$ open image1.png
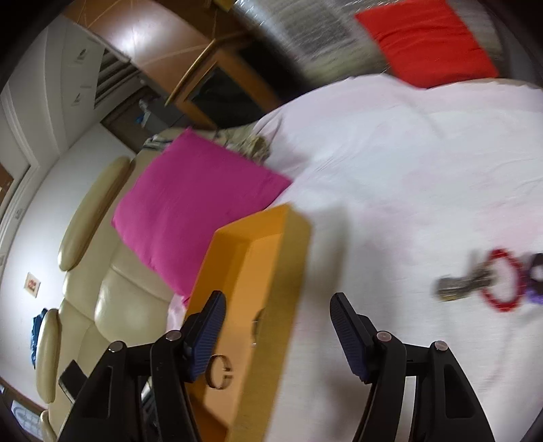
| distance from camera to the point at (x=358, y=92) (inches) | 14.7 |
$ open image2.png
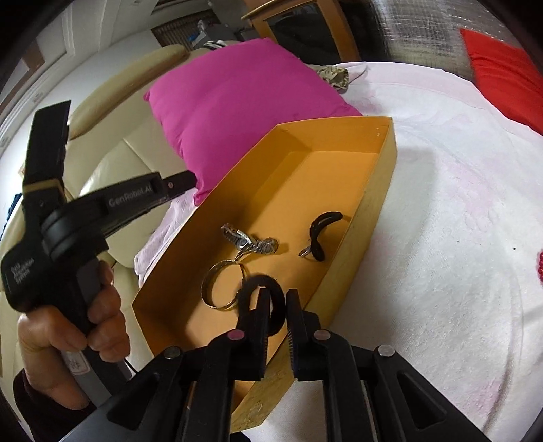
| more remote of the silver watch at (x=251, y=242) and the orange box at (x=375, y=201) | silver watch |
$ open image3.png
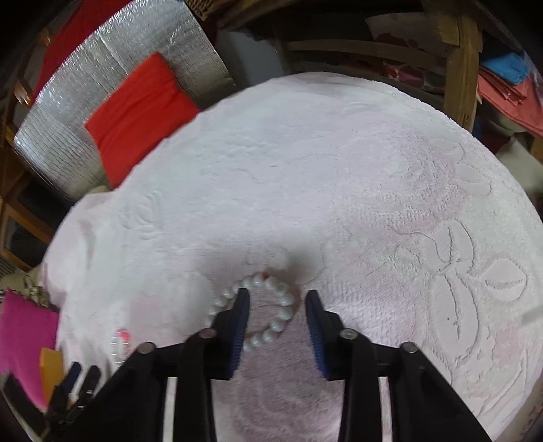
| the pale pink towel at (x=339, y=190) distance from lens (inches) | 6.6 |
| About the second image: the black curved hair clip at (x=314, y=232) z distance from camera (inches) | 8.3 |
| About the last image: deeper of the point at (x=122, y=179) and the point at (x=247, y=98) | point at (x=122, y=179) |
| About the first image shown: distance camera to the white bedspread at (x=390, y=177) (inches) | 10.8 |
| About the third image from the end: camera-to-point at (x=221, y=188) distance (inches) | 17.4 |
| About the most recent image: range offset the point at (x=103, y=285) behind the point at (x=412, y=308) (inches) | 5.6 |
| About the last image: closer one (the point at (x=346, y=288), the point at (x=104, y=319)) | point at (x=346, y=288) |
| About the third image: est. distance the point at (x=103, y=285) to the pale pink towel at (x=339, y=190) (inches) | 14.4 |
